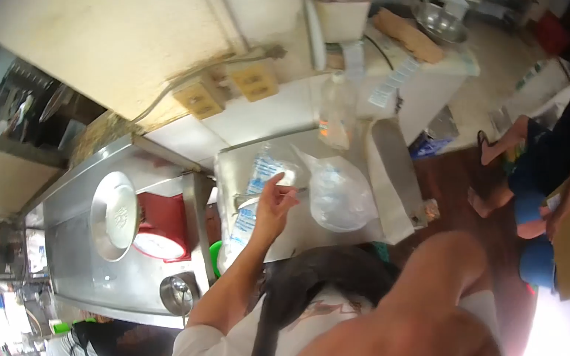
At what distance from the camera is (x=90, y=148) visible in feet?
2.020

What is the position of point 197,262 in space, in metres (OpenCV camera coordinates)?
(-0.319, 0.303, 0.741)

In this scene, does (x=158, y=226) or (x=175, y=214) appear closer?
(x=158, y=226)

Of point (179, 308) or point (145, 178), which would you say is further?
point (145, 178)

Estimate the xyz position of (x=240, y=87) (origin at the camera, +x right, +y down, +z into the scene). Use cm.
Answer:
(-8.9, -18.5, 43.3)

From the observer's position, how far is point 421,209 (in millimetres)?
676

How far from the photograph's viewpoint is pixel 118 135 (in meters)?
0.597

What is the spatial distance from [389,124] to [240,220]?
611 millimetres

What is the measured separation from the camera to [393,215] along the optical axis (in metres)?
0.685

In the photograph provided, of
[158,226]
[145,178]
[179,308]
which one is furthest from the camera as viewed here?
[145,178]

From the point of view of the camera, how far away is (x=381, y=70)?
490mm

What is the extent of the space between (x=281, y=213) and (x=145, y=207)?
0.466 m

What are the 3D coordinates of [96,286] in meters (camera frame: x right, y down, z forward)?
(-1.136, 0.627, 0.893)

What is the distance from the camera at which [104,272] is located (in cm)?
85.0

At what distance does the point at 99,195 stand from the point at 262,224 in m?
0.570

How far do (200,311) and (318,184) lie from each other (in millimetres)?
343

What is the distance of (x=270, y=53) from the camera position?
1.211ft

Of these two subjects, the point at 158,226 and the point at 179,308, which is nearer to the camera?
the point at 158,226

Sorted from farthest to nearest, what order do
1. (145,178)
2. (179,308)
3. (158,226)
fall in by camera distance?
(145,178)
(179,308)
(158,226)

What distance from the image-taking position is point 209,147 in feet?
2.514

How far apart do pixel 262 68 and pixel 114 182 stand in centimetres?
53.6

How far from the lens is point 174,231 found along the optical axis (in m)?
0.706

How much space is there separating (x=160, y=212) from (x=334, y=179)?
0.598 metres
